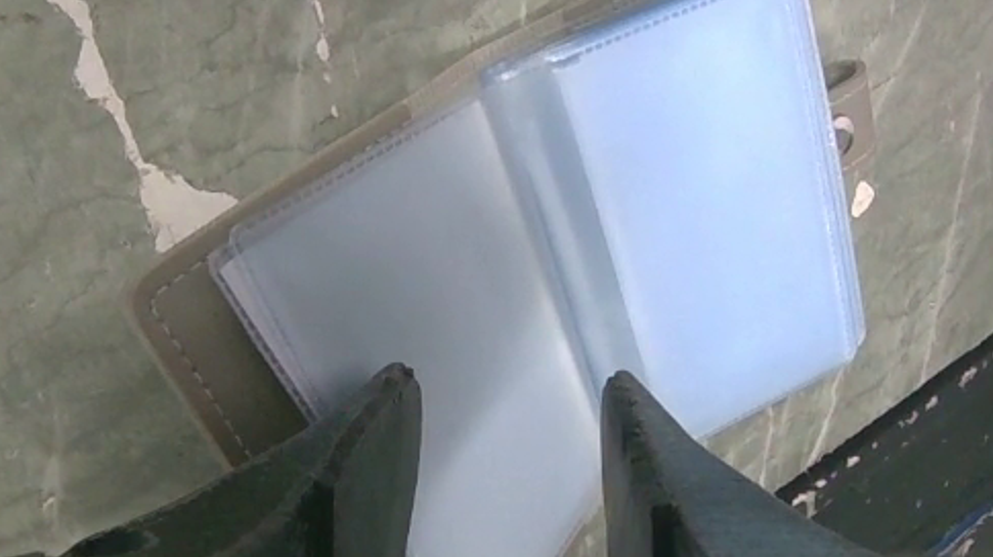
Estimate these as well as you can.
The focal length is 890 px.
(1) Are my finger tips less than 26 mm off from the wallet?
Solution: No.
